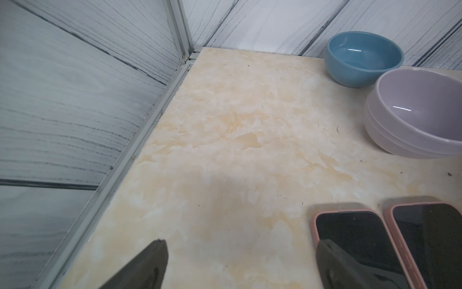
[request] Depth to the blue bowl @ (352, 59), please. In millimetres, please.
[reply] Roughly 312 millimetres.
